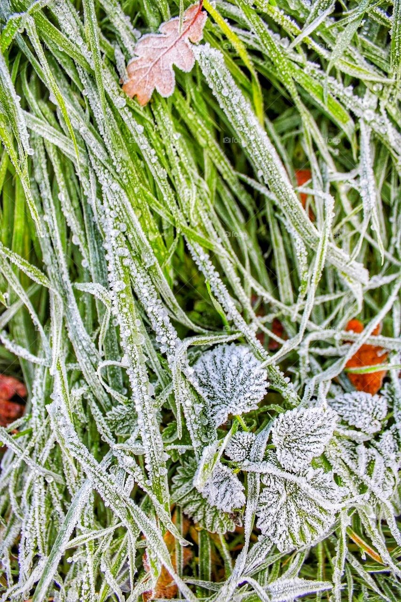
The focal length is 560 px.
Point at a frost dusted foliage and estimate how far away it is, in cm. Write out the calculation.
Position in the image: (230, 381)
Edges: (224, 345), (235, 413)
Size in the image = sqrt((235 - 224)^2 + (413 - 345)^2) = 69 px
Real size ≈ 3.0 cm
Distance from the camera = focal length * real size / size in the image = 560 * 3.0 / 69 = 24.3 cm
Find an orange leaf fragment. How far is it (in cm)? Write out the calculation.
Position in the image: (366, 360)
Edges: (358, 320), (371, 394)
Size in the image = sqrt((371 - 358)^2 + (394 - 320)^2) = 75 px
Real size ≈ 3.7 cm
Distance from the camera = focal length * real size / size in the image = 560 * 3.7 / 75 = 27.6 cm
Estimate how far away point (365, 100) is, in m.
0.259
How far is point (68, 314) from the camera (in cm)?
26.0
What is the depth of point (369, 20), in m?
0.256
